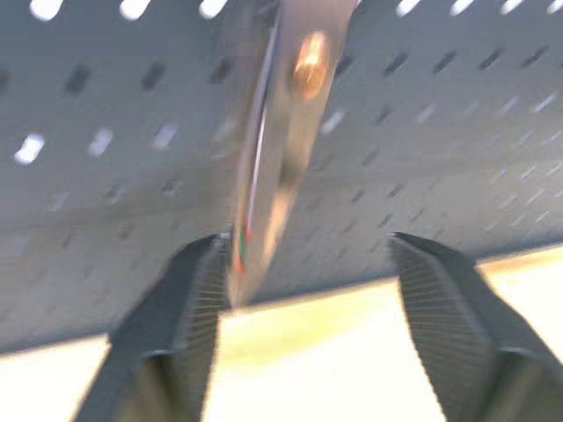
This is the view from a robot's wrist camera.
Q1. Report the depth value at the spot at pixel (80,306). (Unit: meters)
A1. 0.167 meters

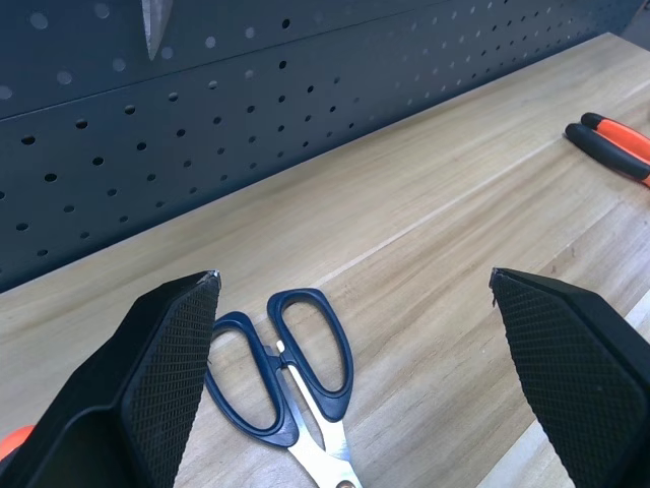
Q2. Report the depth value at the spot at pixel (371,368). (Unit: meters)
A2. 0.249 meters

